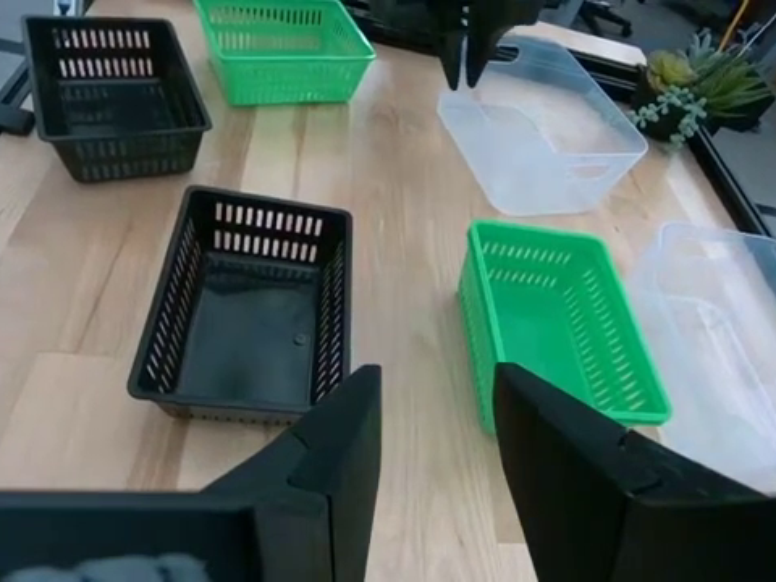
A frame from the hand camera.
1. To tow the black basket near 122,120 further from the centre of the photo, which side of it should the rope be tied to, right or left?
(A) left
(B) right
(A)
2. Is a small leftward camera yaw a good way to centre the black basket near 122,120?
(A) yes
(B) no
(A)
